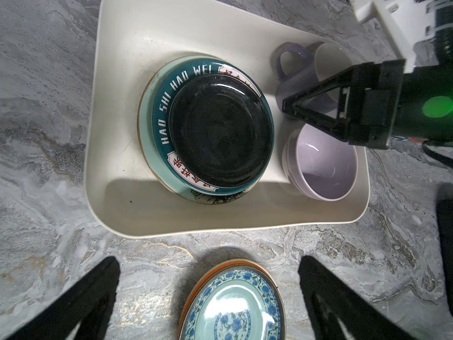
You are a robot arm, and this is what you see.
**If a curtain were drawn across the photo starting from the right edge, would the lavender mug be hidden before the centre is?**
yes

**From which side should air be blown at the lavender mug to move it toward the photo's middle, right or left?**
right

